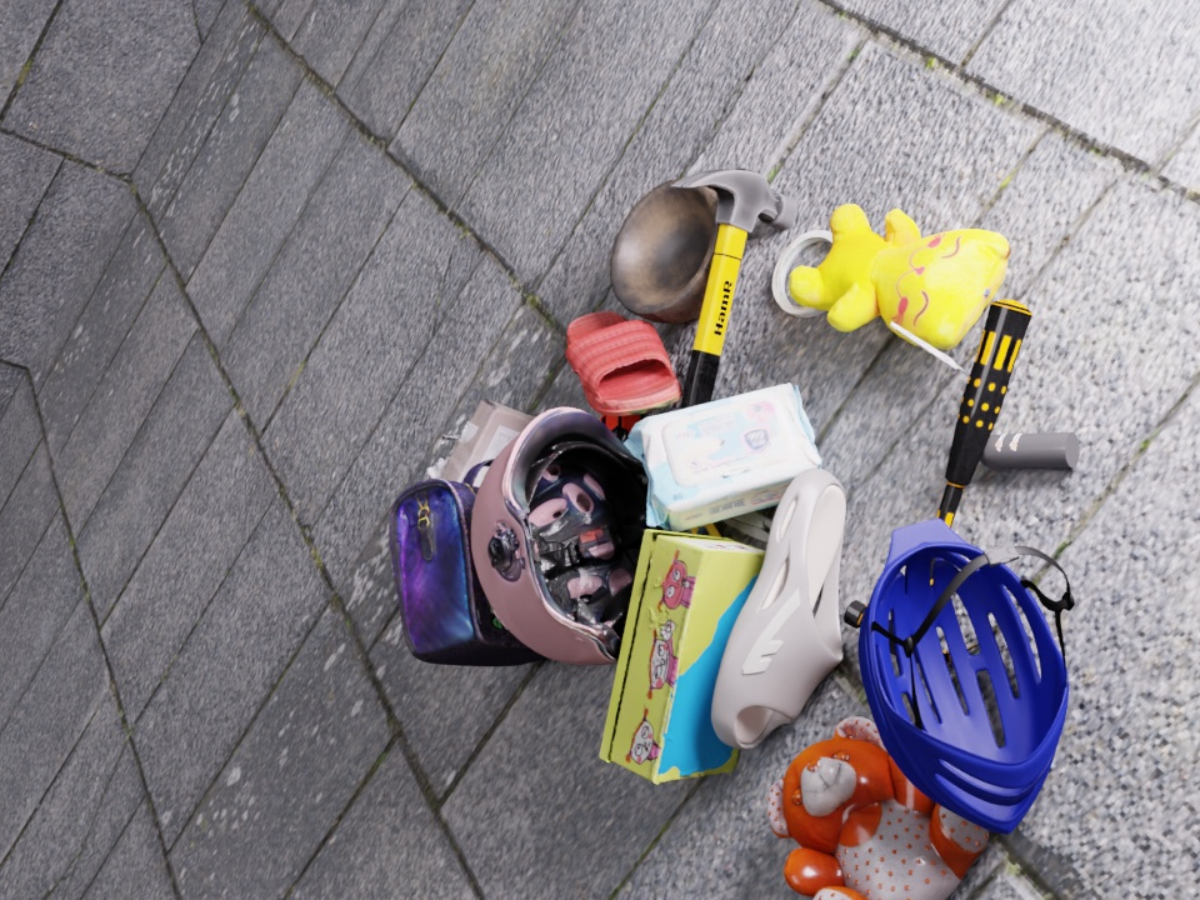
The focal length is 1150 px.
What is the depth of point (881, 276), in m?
1.027
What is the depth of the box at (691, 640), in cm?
107.6
